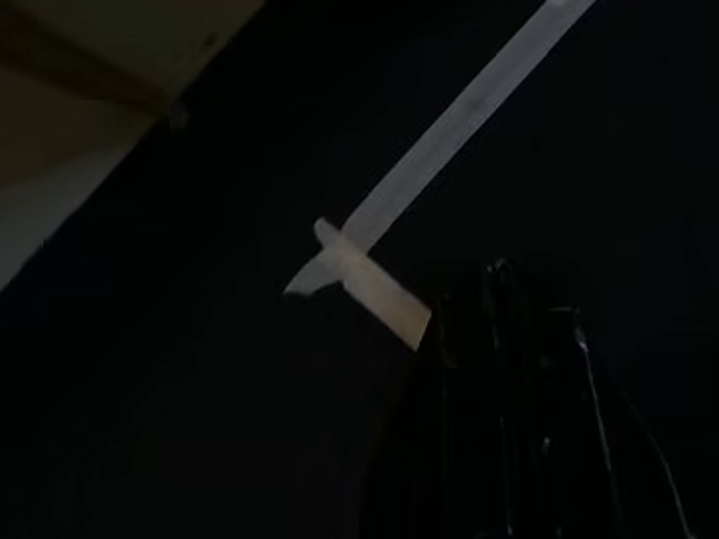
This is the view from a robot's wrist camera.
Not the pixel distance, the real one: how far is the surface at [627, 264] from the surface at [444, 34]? ~0.23 metres.
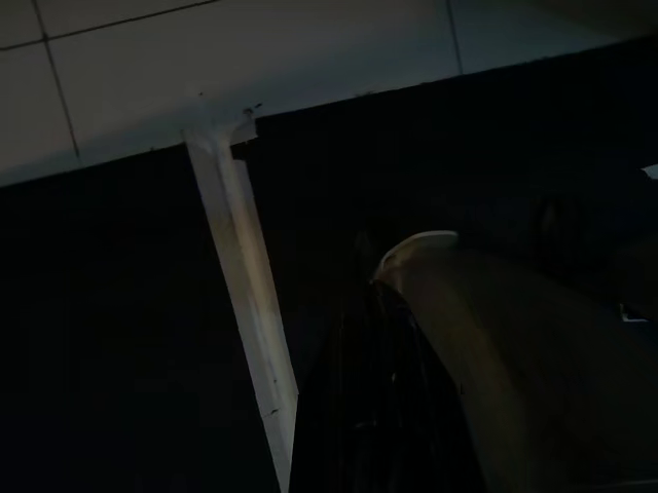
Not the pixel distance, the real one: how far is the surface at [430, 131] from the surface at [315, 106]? ~0.16 metres.
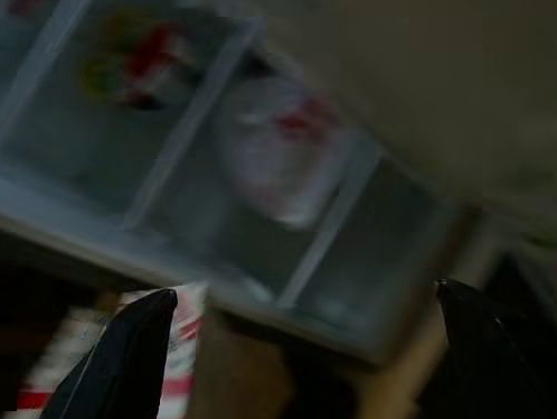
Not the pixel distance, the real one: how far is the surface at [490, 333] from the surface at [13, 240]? ~0.37 metres.
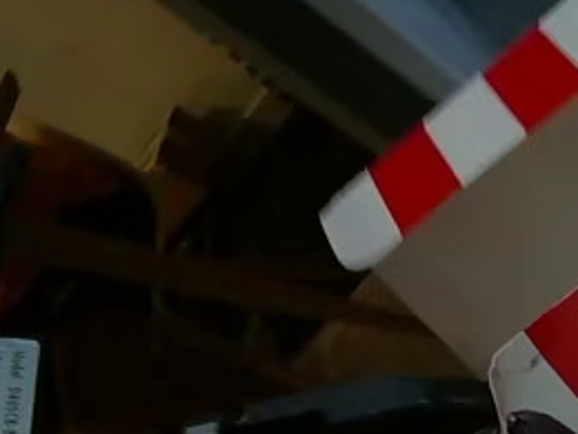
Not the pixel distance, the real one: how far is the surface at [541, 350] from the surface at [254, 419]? ~0.11 metres.
